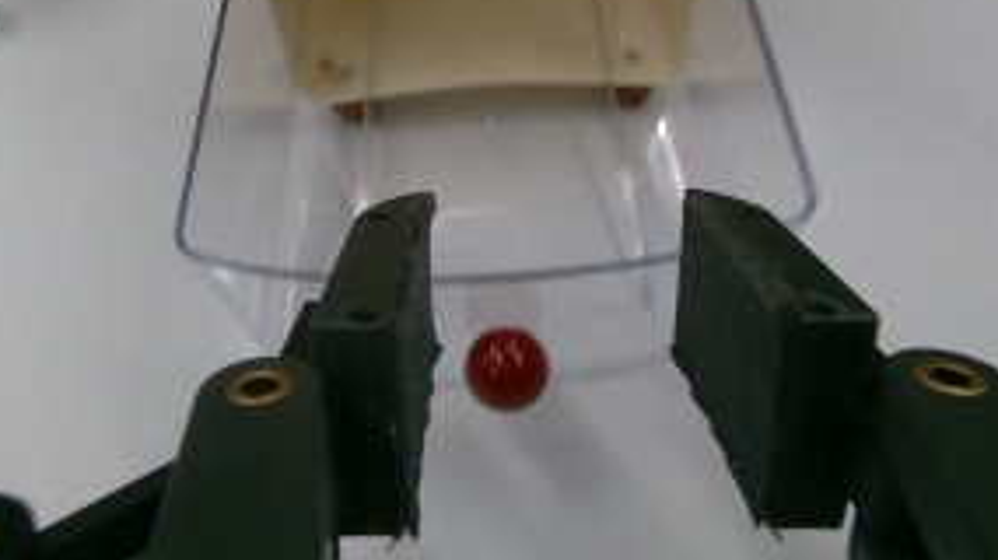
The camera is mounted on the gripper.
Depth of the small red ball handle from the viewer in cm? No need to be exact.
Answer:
Close to 14 cm.
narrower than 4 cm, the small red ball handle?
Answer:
Yes
